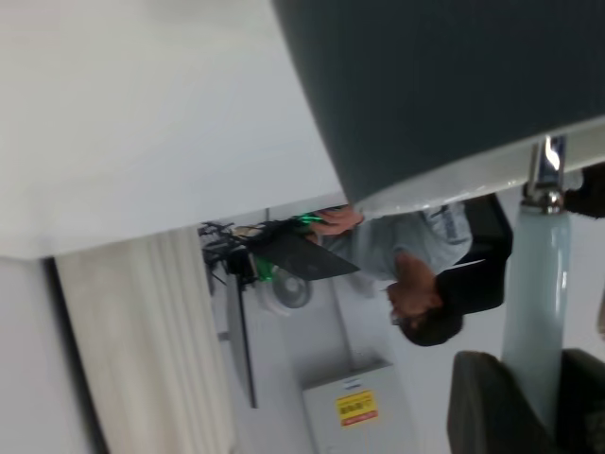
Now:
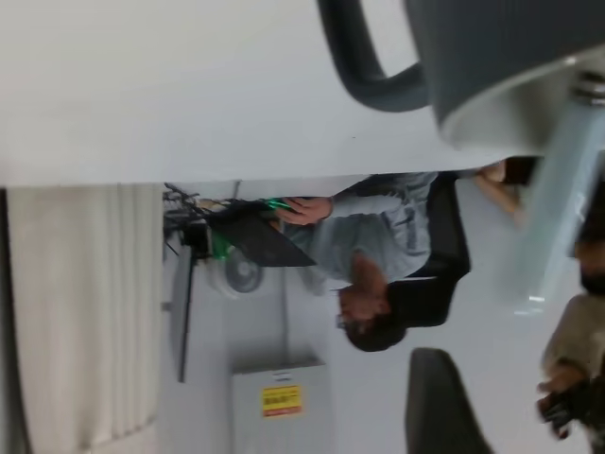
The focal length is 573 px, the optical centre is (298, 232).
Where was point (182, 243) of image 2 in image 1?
[227, 272]
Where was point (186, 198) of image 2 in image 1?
[222, 229]
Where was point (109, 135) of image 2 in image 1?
[135, 197]
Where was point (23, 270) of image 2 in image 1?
[83, 330]
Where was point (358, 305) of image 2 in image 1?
[408, 303]
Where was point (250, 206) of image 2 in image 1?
[285, 225]
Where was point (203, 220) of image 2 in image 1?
[243, 246]
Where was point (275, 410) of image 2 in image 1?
[353, 418]
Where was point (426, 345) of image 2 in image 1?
[489, 329]
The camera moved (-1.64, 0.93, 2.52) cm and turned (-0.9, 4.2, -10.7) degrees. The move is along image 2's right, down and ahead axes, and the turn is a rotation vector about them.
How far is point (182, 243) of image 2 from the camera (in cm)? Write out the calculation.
In image 1: (227, 272)
Lens distortion: small
Without the rotation = (227, 272) rotated by (0.9, -4.2, 10.7) degrees = (179, 245)
Disparity in x = 179 - 182 = -3 px, too small to triangulate
Depth by eye ≈ 195.9 cm
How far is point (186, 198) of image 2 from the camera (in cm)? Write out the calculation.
In image 1: (222, 229)
Lens distortion: small
Without the rotation = (222, 229) rotated by (0.9, -4.2, 10.7) degrees = (182, 202)
Disparity in x = 182 - 186 = -4 px, too small to triangulate
Depth by eye ≈ 136.9 cm
